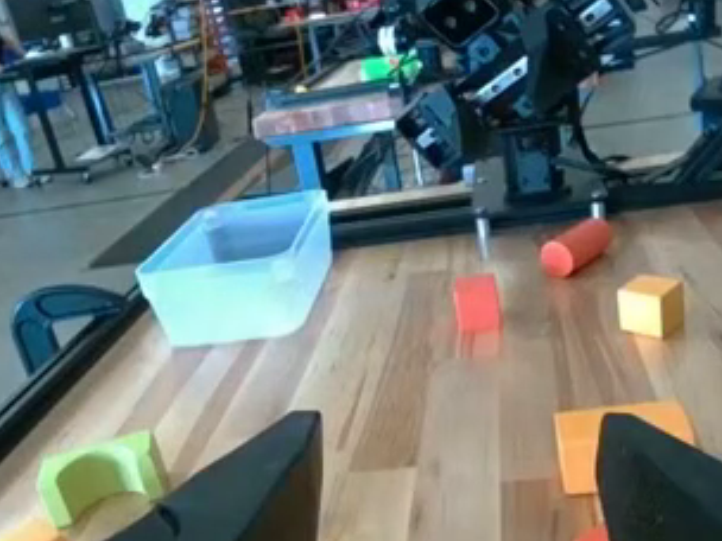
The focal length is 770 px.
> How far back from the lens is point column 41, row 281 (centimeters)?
Depth: 391.8 cm.
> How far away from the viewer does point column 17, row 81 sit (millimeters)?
Estimated at 4893 mm.
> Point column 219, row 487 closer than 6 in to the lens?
Yes
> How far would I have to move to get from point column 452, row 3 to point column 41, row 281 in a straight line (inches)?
The distance is about 148.1 in.
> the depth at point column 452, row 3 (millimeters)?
About 547 mm from the camera.
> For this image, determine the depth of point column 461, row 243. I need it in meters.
Looks like 0.721 m.
